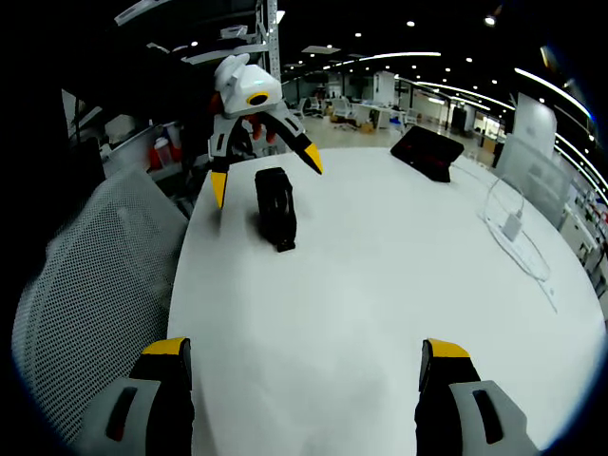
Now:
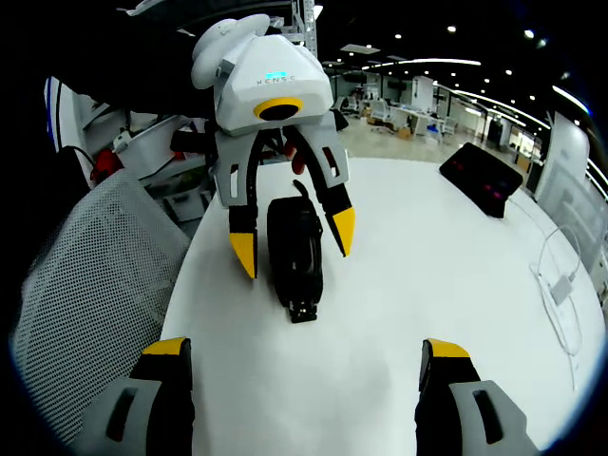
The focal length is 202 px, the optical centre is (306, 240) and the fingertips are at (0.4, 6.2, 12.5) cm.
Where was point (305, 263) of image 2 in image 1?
[283, 204]
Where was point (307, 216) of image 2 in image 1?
[281, 175]
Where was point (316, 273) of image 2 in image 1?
[291, 214]
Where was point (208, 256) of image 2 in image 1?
[202, 230]
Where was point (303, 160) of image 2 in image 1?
[274, 131]
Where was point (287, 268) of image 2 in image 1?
[270, 207]
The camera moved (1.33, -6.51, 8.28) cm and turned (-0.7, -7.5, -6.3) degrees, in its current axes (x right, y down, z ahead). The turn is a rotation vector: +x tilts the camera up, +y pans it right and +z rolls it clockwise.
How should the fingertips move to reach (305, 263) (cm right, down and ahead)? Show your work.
Same point in image 1: (283, 204)
Lens distortion: small
Without the rotation = (283, 204) rotated by (0.7, 7.5, 6.3) degrees = (314, 201)
Disparity in y = 201 - 263 = -62 px
Pixels from centre = 201 - 240 = -39 px
Depth = (focal length · move down - pixels from centre · move ahead) / disparity = (202 · (-6.51) - (-39) · 8.28) / (-62) = (-1315.02 - (-322.92)) / (-62) = -992.1 / (-62) = 16.0 cm
Right of the camera = (x - centre x) · depth / focal length = (305 - 306) · 16.0 / 202 = -0.1 cm
Down from the camera = (y - centre y) · depth / focal length = (263 - 240) · 16.0 / 202 = 1.8 cm
From the fingertips = (right, down, depth) - fingertips = (-0.1, 1.8, 16.0) - (0.4, 6.2, 12.5) = (-0.5, -4.4, 3.5) cm
If I closed now, would that point be between the fingertips? no
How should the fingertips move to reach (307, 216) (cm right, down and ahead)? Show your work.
Same point in image 1: (281, 175)
Lens distortion: too large to triangulate
Depth by eye ≈ 16.9 cm
Right of the camera = (x - centre x) · depth / focal length = (307 - 306) · 16.9 / 202 = 0.1 cm
Down from the camera = (y - centre y) · depth / focal length = (216 - 240) · 16.9 / 202 = -2.0 cm
From the fingertips = (right, down, depth) - fingertips = (0.1, -2.0, 16.9) - (0.4, 6.2, 12.5) = (-0.3, -8.2, 4.4) cm
If I closed now, would that point be between the fingertips? no
